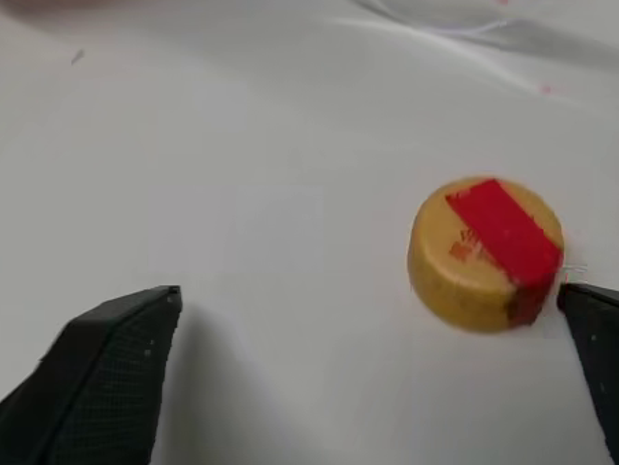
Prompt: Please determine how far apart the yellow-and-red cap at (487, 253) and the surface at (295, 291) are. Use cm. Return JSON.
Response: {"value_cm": 3.9}

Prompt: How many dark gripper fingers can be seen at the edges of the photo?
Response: Two

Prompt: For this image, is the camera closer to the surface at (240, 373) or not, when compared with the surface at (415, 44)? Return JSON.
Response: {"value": true}

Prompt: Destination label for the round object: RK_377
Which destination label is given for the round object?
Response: RK_377

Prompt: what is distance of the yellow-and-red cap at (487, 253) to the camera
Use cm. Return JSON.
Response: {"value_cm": 9.9}

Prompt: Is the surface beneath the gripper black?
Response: No, it's white

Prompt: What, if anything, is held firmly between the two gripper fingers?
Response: Nothing

